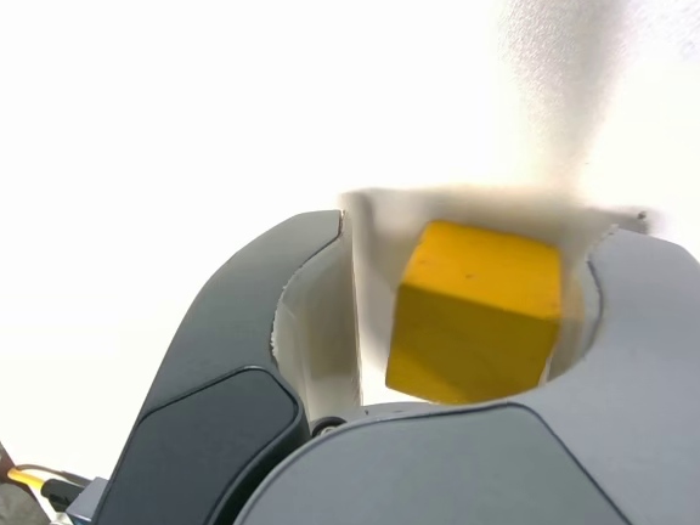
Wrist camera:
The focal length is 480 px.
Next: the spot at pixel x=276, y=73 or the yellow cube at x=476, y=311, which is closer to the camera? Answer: The yellow cube at x=476, y=311.
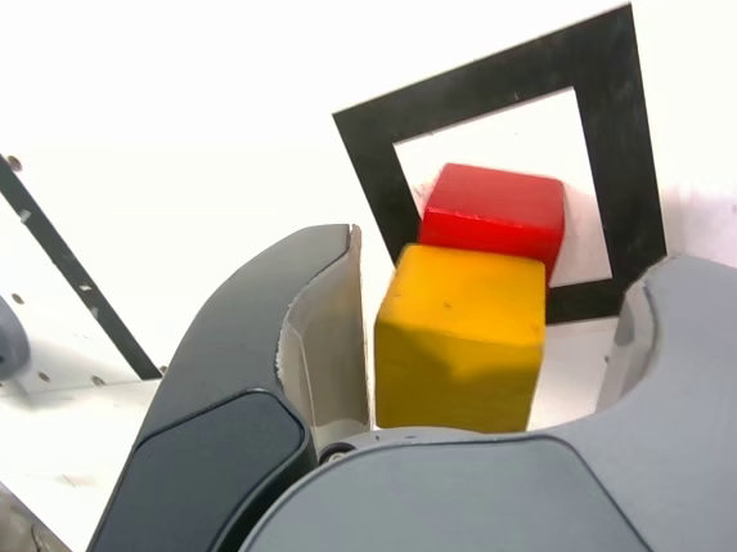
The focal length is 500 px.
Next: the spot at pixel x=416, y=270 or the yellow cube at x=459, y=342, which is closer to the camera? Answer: The yellow cube at x=459, y=342.
